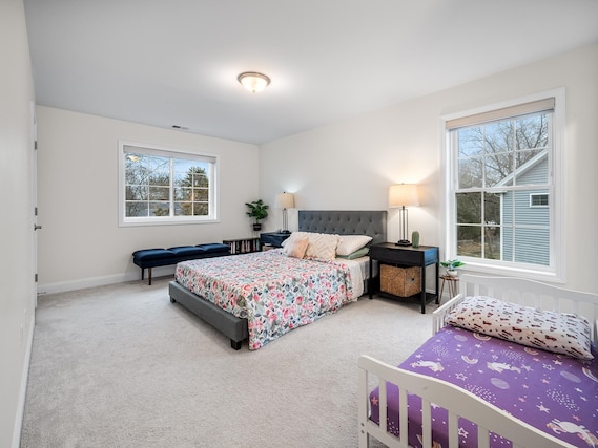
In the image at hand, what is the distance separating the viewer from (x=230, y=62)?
9.34 ft

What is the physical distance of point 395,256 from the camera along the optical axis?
3456 millimetres

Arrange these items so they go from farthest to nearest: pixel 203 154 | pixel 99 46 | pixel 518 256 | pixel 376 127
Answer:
pixel 203 154, pixel 376 127, pixel 518 256, pixel 99 46

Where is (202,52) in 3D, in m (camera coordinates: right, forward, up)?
(-0.89, 2.69, 1.58)

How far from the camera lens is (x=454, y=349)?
157 cm

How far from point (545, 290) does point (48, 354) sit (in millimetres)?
3829

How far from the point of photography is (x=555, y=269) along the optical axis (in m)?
2.78

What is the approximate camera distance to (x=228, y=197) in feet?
19.6

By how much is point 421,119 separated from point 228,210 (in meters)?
3.95

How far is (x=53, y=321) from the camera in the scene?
311cm

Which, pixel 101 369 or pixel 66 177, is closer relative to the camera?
pixel 101 369

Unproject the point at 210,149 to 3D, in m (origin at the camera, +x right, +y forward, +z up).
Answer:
(-1.71, 5.67, 1.45)

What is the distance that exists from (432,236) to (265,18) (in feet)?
9.74

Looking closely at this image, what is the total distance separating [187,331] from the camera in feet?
9.41

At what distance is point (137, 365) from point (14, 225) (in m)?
1.27

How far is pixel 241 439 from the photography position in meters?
1.53

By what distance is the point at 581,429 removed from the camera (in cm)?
99

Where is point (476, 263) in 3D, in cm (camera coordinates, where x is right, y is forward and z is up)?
(207, 331, -47)

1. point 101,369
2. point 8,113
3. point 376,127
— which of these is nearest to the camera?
point 8,113

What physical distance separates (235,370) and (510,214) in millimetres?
3183

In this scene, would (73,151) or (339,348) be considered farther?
(73,151)

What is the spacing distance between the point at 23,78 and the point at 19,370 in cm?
208
